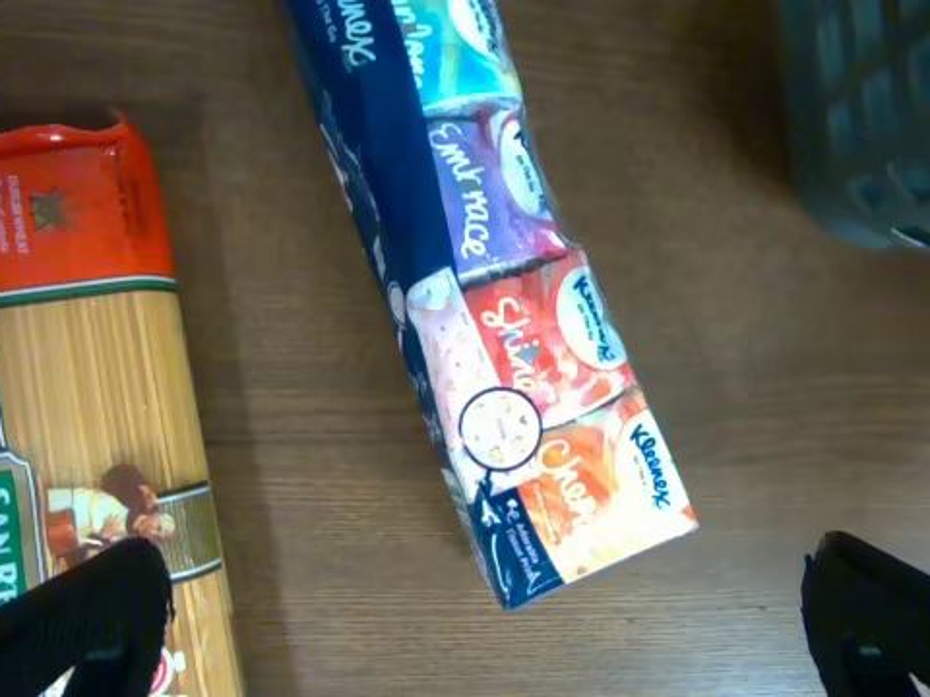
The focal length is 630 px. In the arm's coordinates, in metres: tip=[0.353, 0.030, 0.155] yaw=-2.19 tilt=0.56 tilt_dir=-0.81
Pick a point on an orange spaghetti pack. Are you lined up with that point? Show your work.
Orange spaghetti pack: at (66, 442)
Going straight down, the gripper lands at: (456, 486)
Gap right in the picture ~ -0.131 m
Gap up in the picture ~ 0.012 m
Picture right, in the arm's axes = (cos(yaw), sin(yaw)) = (cos(-2.19), sin(-2.19)) = (-0.580, -0.814)
Picture up, in the arm's axes = (-sin(yaw), cos(yaw)) = (0.814, -0.580)
Move = gap right * picture right + gap up * picture up = -0.131 * (-0.580, -0.814) + 0.012 * (0.814, -0.580) = (0.086, 0.100) m
Target = tip + move = (0.353, 0.030) + (0.086, 0.100) = (0.439, 0.130) m
Length of the move = sqrt(0.086**2 + 0.100**2) = 0.132 m
Lined up (within 0.02 m)? 0.132 >= 0.02, so no
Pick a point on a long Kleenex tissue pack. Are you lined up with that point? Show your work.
Long Kleenex tissue pack: at (570, 500)
Going straight down, the gripper lands at: (456, 486)
Gap right in the picture ~ 0.037 m
Gap up in the picture ~ -0.004 m
Picture right, in the arm's axes = (cos(yaw), sin(yaw)) = (cos(-2.19), sin(-2.19)) = (-0.580, -0.814)
Picture up, in the arm's axes = (-sin(yaw), cos(yaw)) = (0.814, -0.580)
Move = gap right * picture right + gap up * picture up = 0.037 * (-0.580, -0.814) + (-0.004) * (0.814, -0.580) = (-0.025, -0.028) m
Target = tip + move = (0.353, 0.030) + (-0.025, -0.028) = (0.328, 0.002) m
Length of the move = sqrt((-0.025)**2 + (-0.028)**2) = 0.038 m
Lined up (within 0.02 m)? 0.038 >= 0.02, so no
